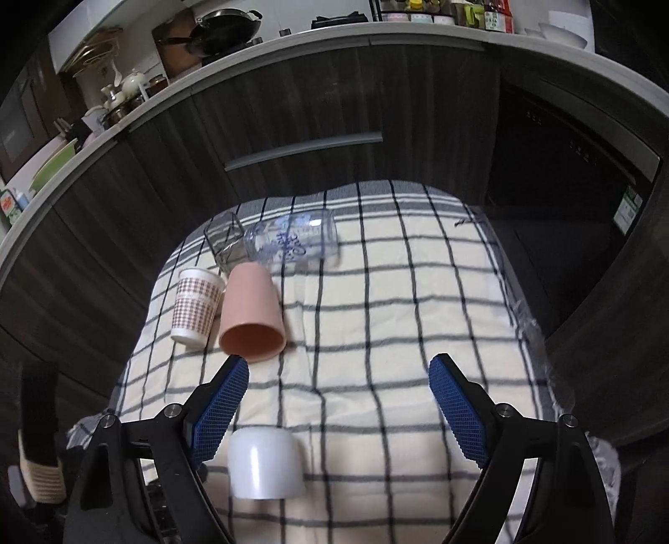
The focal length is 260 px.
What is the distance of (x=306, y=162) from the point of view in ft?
2.721

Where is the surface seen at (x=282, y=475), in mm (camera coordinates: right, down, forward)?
(-44, 147, 161)

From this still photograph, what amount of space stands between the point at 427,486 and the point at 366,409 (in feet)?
0.332

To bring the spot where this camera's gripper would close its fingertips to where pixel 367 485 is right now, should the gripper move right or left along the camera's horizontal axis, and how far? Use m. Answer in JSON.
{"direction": "right", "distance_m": 0.026}

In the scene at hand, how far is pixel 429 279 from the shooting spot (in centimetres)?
31.0

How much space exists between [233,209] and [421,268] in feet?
1.319

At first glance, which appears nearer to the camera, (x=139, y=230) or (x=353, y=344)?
(x=353, y=344)

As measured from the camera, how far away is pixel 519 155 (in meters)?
0.537

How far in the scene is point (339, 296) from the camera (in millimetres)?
321

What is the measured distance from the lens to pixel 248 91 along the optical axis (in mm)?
598

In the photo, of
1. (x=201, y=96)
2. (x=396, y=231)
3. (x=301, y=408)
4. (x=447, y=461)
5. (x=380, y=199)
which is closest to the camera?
(x=447, y=461)

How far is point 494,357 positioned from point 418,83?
77.7 centimetres

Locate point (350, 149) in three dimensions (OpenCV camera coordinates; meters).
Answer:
(0.041, -0.472, 0.784)

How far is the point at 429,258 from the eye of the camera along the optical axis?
1.079 ft

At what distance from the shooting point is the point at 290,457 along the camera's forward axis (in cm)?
17.8

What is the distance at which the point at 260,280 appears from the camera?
287mm

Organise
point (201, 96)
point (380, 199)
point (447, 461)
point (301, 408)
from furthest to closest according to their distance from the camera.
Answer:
point (201, 96) > point (380, 199) > point (301, 408) > point (447, 461)

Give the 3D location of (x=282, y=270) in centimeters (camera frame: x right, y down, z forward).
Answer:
(-8.1, -2.6, 36.3)

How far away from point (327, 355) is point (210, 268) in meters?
0.259

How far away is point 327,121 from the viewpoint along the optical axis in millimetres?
702

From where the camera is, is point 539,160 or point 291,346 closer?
point 291,346

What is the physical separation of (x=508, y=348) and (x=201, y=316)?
14.39 inches

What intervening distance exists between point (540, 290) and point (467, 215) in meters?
0.437

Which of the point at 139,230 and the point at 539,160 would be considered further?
the point at 139,230

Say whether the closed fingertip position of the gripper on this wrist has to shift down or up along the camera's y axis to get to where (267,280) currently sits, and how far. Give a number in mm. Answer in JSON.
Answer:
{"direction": "up", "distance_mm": 45}

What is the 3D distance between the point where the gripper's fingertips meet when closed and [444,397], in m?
0.057

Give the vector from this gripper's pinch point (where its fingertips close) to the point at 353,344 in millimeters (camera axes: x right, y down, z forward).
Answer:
(16, 25, 151)
